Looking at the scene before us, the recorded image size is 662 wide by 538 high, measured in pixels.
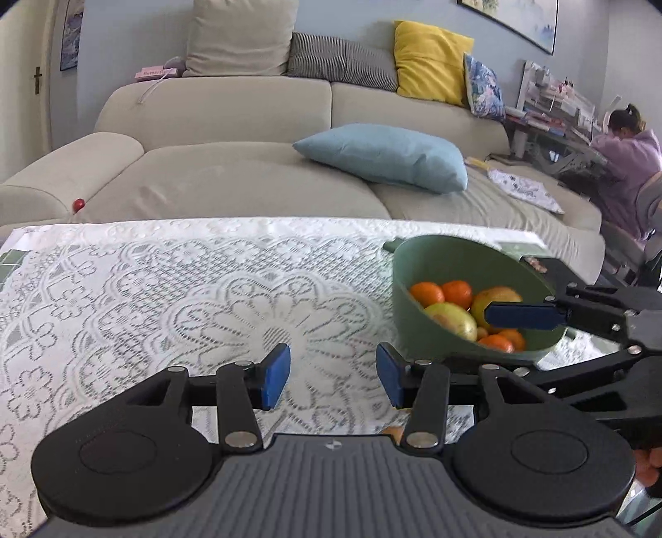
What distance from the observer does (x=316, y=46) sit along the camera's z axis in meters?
1.034

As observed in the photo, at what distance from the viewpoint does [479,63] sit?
1.131 meters

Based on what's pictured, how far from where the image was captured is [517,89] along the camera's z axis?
1.347 metres

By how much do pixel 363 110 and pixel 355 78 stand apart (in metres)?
0.157

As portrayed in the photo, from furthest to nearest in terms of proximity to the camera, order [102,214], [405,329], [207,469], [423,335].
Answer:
[102,214] → [405,329] → [423,335] → [207,469]

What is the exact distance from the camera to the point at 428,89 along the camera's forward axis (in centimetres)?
116.2

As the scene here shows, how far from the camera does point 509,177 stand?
1.032 meters

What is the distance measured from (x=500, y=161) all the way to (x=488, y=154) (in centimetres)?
9.1

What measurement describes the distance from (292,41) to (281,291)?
1222 mm

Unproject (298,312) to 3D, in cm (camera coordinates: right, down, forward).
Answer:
(-3.8, 3.9, 33.3)

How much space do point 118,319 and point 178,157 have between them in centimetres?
65.5

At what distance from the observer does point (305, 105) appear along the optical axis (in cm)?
108.0

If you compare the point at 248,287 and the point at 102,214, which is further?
the point at 102,214

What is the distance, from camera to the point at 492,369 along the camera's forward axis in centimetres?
9.6

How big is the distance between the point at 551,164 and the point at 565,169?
4.07 inches

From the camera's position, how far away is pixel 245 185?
0.623 m

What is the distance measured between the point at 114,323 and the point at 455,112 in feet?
4.932

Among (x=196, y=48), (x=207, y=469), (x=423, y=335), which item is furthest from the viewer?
(x=196, y=48)

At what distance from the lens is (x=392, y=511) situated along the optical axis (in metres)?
0.039

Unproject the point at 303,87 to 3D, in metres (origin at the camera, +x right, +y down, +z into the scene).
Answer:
(-0.118, -0.750, 1.063)

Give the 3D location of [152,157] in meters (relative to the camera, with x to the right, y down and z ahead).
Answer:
(-0.547, -0.359, 0.769)

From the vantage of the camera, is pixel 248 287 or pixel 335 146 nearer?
pixel 248 287

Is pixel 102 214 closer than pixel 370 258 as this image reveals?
No
